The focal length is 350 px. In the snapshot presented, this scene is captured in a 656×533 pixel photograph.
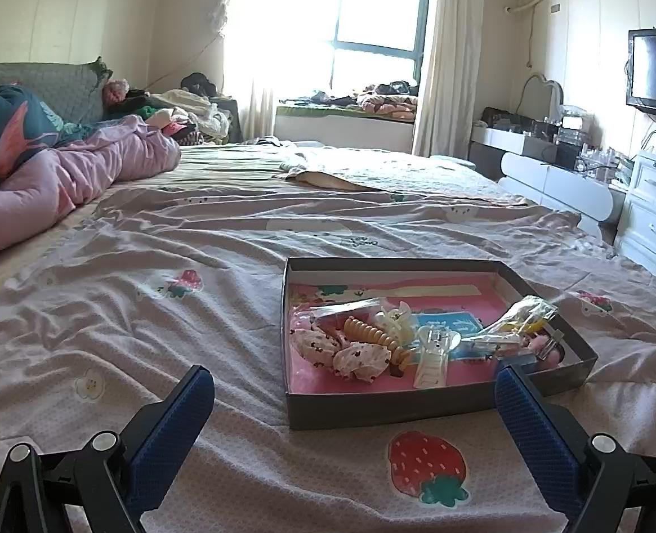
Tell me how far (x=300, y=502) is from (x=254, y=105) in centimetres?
288.2

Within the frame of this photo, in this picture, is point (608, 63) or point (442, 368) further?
point (608, 63)

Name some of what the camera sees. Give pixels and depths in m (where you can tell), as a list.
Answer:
- orange spiral hair tie (373, 336)
- shallow grey box (409, 406): 0.237 m

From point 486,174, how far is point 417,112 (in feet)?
2.539

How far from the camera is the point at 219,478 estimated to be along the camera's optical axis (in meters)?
0.180

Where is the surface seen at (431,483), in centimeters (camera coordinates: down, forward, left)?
(14.4, 19.0, -6.6)

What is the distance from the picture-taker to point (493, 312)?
0.396 meters

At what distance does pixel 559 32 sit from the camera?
179.8 centimetres

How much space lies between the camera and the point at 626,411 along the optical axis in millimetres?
222

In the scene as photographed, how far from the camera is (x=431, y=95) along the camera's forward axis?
253.9 cm

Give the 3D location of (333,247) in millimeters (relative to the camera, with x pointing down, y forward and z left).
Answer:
(-30, 547, -8)

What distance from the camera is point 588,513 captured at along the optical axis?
0.037 meters

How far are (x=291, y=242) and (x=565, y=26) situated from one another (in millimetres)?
2837

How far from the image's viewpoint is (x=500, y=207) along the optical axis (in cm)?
78.3

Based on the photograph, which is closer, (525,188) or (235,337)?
(235,337)

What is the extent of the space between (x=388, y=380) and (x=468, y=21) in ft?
10.399

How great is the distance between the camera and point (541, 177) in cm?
176.1

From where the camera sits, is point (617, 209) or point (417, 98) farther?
point (417, 98)
